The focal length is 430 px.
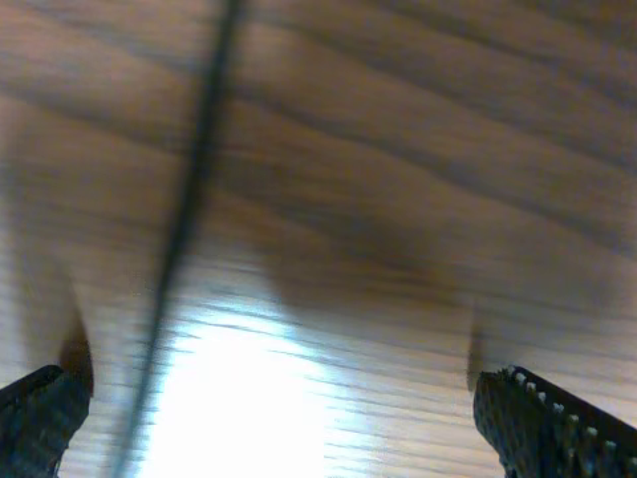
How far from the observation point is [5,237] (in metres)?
0.082

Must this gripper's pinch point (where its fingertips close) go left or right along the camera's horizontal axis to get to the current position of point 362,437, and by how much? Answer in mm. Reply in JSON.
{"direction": "right", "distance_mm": 19}

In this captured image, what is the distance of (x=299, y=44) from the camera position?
8.0 centimetres

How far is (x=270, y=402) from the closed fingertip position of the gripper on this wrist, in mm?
7

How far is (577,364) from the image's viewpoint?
0.353ft

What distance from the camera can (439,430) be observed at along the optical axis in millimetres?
108

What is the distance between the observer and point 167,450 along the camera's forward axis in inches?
3.95

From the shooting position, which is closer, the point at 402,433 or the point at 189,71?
the point at 189,71

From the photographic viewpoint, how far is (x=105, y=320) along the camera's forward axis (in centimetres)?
8.9

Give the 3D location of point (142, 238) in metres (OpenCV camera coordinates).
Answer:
(-0.036, 0.000, 0.086)

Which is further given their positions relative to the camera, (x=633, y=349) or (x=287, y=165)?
(x=633, y=349)

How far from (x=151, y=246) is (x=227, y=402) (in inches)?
1.60

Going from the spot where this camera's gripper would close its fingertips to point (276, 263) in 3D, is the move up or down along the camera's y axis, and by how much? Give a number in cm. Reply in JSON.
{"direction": "up", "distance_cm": 2.9}

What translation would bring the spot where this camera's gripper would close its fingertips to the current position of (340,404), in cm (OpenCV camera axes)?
(1.4, 0.5, 0.8)

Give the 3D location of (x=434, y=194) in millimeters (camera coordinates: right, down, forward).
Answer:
(24, -9, 91)

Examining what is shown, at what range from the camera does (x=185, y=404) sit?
9.7 cm

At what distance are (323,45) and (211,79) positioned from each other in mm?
22

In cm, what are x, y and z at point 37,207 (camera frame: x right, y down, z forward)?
(-5.6, -0.6, 8.1)

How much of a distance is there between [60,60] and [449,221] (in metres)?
0.082

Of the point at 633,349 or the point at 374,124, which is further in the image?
the point at 633,349

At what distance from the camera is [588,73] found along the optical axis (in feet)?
0.290

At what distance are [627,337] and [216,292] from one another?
0.097 metres

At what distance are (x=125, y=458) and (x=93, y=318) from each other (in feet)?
0.122

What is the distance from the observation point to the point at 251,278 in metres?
0.091
